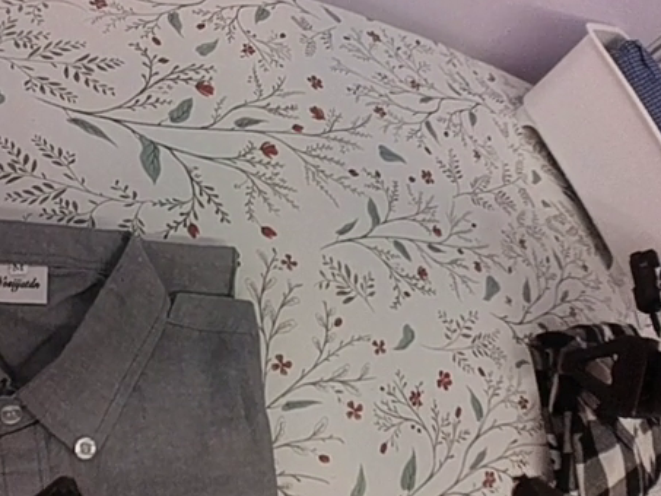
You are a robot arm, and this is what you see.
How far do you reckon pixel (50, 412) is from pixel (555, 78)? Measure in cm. Looks like 64.8 centimetres.
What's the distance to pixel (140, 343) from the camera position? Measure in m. Close to 0.253 metres.
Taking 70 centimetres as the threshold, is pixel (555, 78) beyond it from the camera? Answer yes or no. No.
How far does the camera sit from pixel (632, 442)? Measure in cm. Looks like 43.3 centimetres.
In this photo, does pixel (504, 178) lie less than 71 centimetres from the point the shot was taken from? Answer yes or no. Yes.
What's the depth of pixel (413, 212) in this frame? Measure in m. Maybe 0.449 metres.
